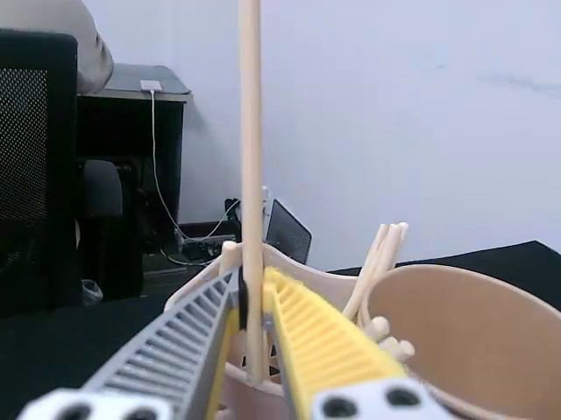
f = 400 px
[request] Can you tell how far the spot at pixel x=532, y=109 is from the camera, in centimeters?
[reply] 61.7
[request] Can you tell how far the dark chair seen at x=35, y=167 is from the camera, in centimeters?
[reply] 51.8
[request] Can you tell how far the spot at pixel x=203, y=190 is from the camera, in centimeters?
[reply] 169.1
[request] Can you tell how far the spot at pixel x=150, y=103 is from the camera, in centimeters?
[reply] 145.7
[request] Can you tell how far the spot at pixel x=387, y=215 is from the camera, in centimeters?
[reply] 92.7
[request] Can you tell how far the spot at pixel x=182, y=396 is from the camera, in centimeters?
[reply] 7.7
